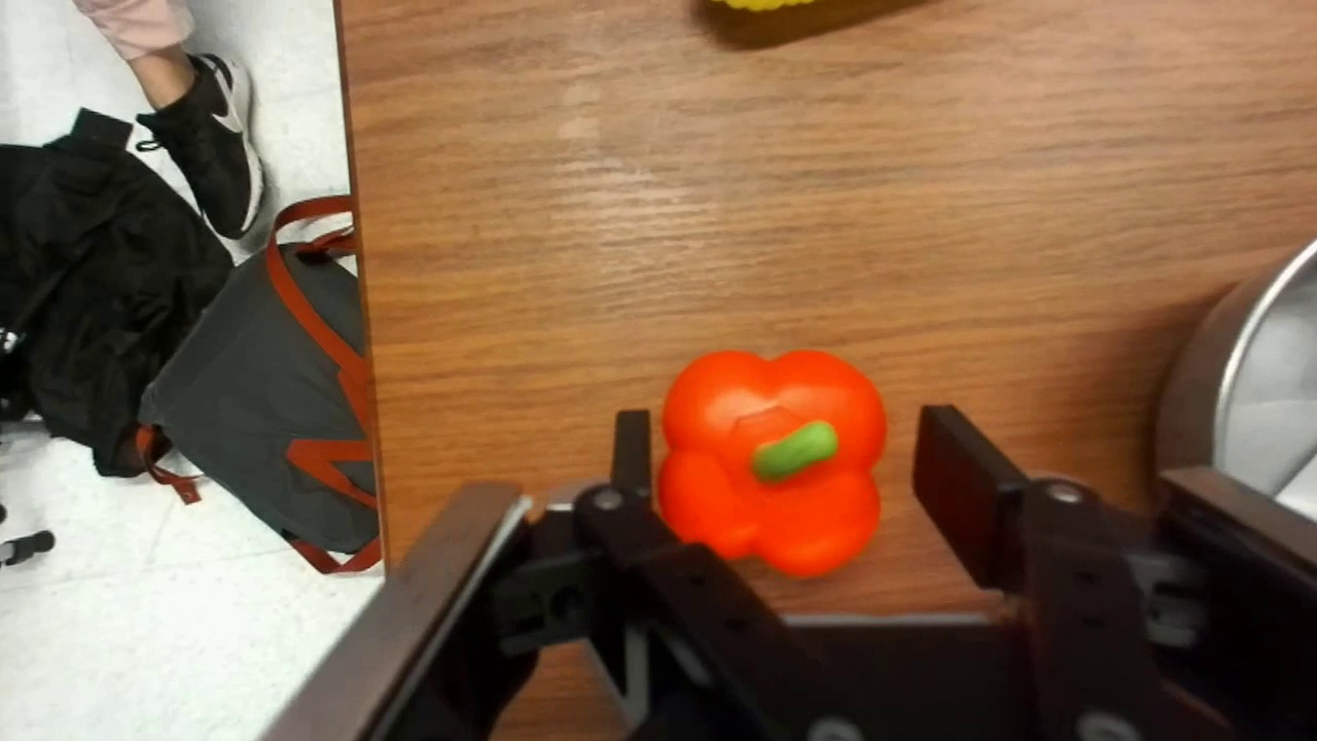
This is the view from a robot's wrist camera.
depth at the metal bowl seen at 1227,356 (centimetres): 15.4
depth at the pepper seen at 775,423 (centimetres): 15.4
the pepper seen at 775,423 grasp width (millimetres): 43
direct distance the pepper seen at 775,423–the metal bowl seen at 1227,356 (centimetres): 9.4
